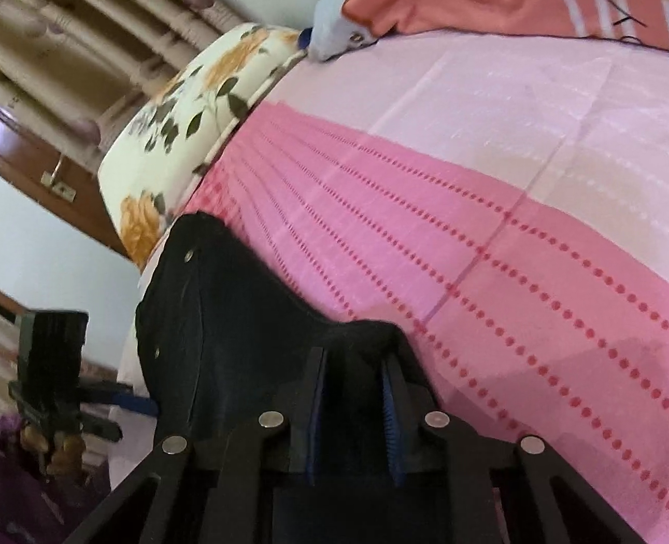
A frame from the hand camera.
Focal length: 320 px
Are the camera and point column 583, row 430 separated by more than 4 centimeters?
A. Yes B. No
A
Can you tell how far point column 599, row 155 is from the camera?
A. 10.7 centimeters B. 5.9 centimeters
A
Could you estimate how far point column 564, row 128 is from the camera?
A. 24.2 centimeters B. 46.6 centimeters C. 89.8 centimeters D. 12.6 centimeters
D
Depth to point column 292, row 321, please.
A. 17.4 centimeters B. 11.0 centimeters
A
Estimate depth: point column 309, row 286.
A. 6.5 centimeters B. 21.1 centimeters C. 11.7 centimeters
B
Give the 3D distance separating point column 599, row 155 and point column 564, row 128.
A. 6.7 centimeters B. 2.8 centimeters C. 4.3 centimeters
B
